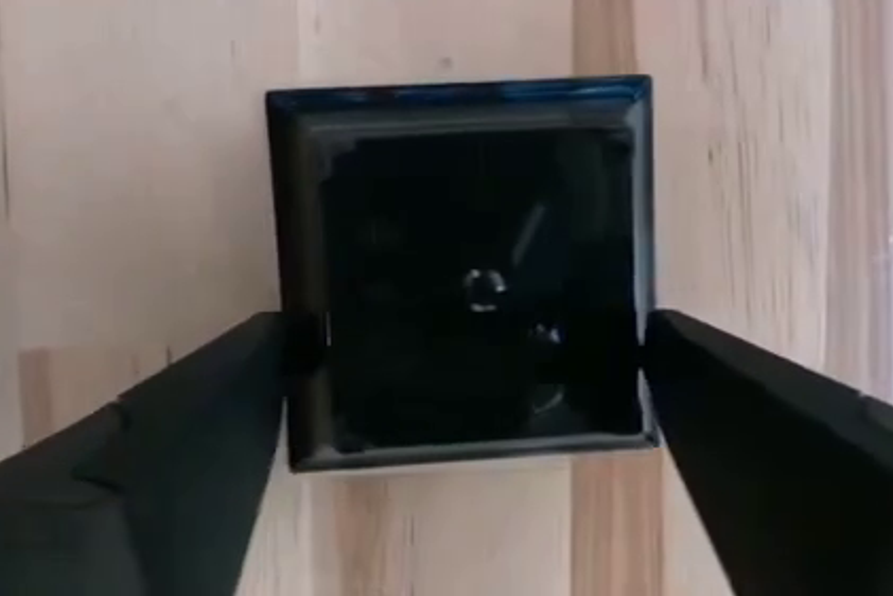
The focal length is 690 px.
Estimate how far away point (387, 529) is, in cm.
11.7
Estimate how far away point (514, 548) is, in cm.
11.8
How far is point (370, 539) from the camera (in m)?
0.117
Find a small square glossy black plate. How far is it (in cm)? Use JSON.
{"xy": [461, 240], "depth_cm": 9.9}
